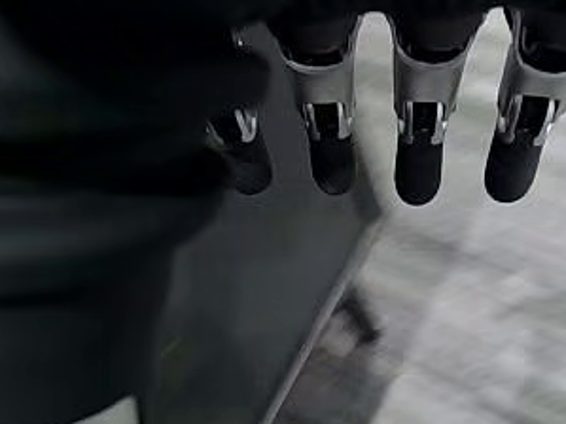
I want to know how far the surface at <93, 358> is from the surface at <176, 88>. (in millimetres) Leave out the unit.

32

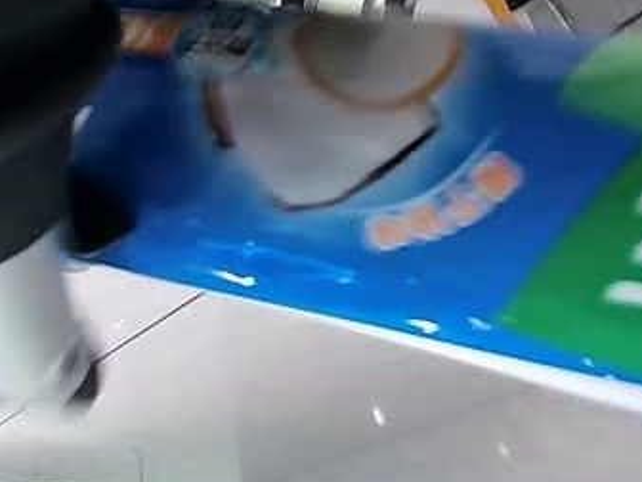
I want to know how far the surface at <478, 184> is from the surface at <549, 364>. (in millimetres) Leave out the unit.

35

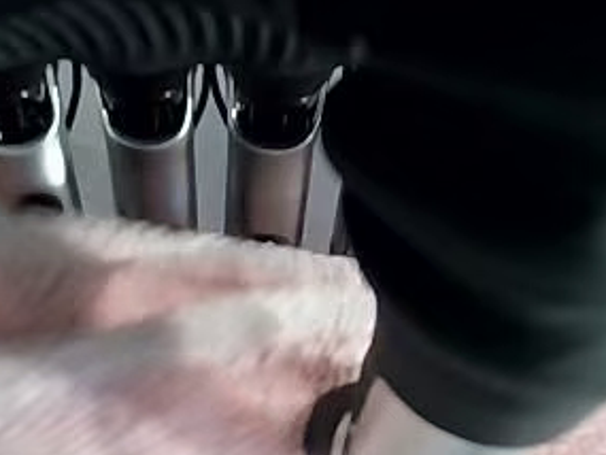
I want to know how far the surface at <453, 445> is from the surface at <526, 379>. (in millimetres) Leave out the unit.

20

